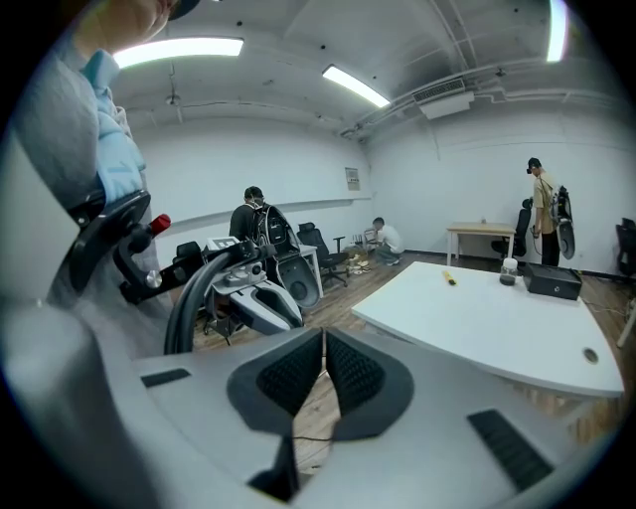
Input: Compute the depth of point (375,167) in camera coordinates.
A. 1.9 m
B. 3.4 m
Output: B. 3.4 m
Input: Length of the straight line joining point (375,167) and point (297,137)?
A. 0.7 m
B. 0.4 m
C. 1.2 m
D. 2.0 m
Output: D. 2.0 m
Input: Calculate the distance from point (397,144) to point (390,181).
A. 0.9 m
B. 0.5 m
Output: A. 0.9 m
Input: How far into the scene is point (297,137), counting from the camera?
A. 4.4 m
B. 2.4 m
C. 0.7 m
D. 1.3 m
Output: B. 2.4 m
